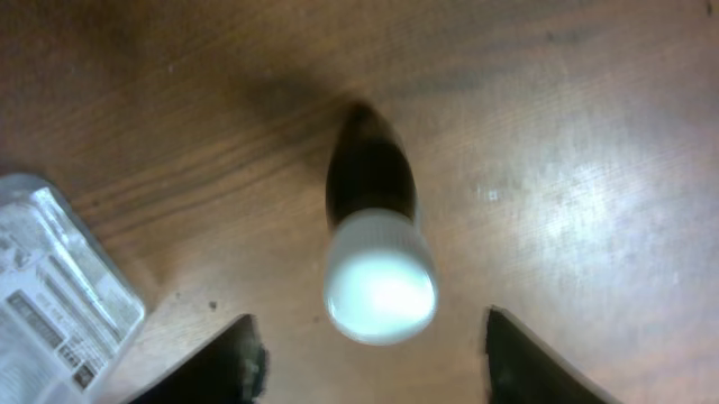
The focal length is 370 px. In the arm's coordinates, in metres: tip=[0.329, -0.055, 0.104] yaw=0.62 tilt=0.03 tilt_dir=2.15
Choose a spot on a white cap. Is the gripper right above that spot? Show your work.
White cap: pixel (380, 282)
Spot straight below the gripper: (355, 331)
Error right in the image ≈ 0.006 m
Error up in the image ≈ 0.015 m
Image right, in the arm's axes = (cos(yaw), sin(yaw)) = (cos(0.62), sin(0.62)) = (0.814, 0.581)
Image up, in the arm's axes = (-sin(yaw), cos(yaw)) = (-0.581, 0.814)
Move = error right * image right + error up * image up = 0.006 * (0.814, 0.581) + 0.015 * (-0.581, 0.814) = (-0.004, 0.016) m
Goal = tip + move = (0.329, -0.055) + (-0.004, 0.016) = (0.325, -0.039) m
Length of the move = sqrt((-0.004)^2 + 0.016^2) = 0.016 m
Lined up (within 0.02 m)? 0.016 < 0.02, so yes
